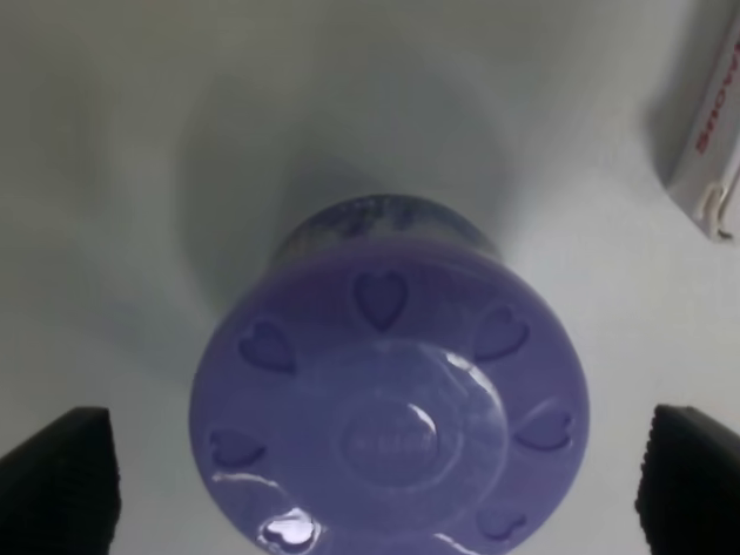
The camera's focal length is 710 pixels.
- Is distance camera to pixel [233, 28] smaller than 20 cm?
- yes
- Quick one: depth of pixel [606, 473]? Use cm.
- 20.1 cm
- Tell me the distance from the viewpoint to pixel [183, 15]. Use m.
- 0.155 m
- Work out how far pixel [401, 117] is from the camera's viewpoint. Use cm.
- 16.4 cm
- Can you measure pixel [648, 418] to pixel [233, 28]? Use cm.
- 14.6 cm
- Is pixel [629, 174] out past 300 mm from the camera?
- no
